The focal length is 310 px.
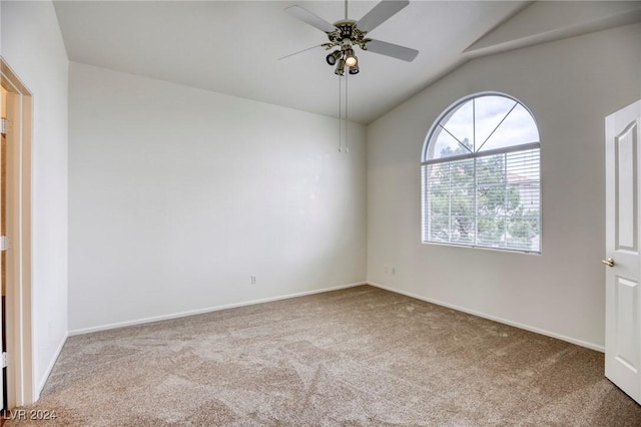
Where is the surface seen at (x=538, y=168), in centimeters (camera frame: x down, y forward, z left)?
(-51, 356, -249)

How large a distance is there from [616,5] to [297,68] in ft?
10.4

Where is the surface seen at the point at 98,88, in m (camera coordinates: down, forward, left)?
(-1.41, 3.53, 2.51)

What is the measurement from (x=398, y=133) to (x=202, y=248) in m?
3.54

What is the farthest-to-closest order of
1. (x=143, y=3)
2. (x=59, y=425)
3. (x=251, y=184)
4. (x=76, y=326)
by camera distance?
1. (x=251, y=184)
2. (x=76, y=326)
3. (x=143, y=3)
4. (x=59, y=425)

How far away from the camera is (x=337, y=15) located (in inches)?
124

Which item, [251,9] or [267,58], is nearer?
[251,9]

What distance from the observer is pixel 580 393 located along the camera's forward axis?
233 cm

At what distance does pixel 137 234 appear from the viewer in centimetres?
375

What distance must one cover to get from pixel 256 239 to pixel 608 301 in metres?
3.92

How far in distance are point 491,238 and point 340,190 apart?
250 centimetres

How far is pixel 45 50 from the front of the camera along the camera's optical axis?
2514 mm

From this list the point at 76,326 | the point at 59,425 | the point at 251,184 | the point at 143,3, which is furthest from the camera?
the point at 251,184

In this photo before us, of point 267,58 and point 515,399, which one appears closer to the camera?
point 515,399

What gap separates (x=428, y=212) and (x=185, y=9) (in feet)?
13.1

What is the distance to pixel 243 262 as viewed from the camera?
178 inches

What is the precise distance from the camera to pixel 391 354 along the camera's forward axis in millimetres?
2984

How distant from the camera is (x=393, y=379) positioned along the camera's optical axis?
99.7 inches

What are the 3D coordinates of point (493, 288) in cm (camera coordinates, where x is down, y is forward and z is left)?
(94, 393, -218)

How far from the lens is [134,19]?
9.71ft

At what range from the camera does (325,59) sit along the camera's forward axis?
3867 mm

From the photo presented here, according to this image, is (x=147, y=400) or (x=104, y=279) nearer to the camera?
(x=147, y=400)

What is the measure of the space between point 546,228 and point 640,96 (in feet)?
4.69
